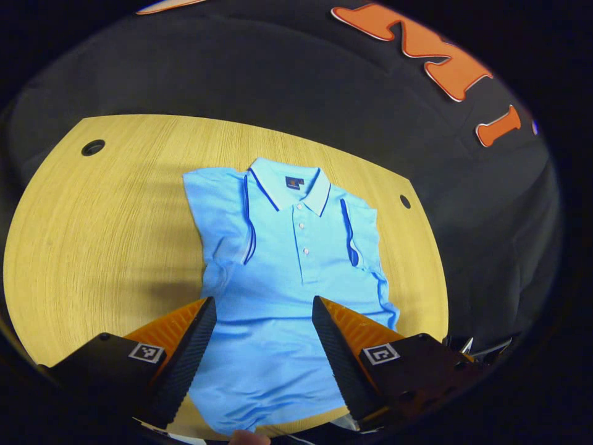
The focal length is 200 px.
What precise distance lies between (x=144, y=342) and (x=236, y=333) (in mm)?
169

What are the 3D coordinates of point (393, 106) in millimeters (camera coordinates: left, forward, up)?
(-249, 358, 314)

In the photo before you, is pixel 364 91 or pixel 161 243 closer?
pixel 161 243

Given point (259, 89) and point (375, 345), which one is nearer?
point (375, 345)

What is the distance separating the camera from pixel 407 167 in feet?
2.040

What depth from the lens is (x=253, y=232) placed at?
27.8 centimetres

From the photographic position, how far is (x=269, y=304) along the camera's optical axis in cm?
24.6

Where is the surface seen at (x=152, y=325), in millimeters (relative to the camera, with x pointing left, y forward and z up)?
(84, 80, -72)

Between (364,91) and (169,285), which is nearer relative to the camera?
(169,285)

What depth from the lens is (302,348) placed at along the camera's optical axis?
234 mm

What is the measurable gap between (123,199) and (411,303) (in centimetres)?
63.3

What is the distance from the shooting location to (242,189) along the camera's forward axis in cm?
31.8

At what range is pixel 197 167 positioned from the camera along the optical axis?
306 mm

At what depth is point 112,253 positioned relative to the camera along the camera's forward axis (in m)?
0.177

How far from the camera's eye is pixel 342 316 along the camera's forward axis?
116 millimetres

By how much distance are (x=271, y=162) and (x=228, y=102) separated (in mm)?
192

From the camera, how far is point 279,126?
0.435m

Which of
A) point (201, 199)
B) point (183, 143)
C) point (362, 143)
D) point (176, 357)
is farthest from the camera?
point (362, 143)

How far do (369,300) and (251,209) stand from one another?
0.940ft

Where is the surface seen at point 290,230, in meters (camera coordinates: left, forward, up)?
(0.010, 0.325, -0.016)

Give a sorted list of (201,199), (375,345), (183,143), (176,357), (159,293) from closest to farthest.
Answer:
(176,357), (375,345), (159,293), (201,199), (183,143)

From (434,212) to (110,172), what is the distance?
1072 millimetres

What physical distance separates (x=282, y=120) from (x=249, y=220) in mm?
308
